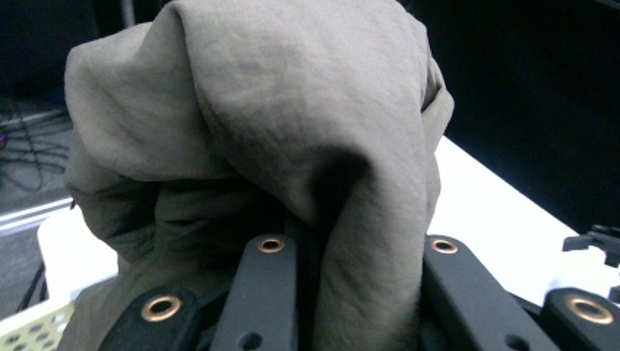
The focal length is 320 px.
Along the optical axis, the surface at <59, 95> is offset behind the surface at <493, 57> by 9 inches.
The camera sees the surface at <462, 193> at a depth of 26 inches.
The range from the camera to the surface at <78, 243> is 16 inches.
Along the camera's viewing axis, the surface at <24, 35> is 46 inches out.
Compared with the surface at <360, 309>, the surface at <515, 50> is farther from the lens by 39 inches.
